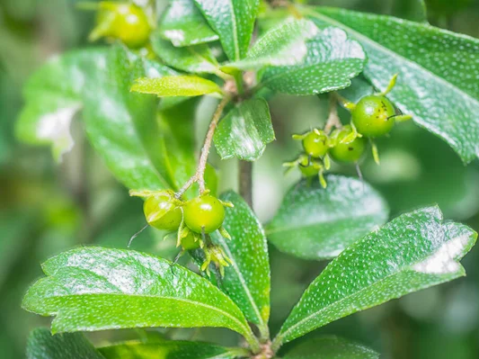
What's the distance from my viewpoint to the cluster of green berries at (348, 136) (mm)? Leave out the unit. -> 141
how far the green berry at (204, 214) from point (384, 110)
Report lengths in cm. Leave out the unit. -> 3.2
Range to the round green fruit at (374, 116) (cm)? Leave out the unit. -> 13.8
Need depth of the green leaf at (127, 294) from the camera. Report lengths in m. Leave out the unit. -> 0.125
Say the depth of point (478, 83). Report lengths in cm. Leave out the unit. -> 14.9
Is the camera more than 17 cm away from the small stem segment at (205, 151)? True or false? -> False.
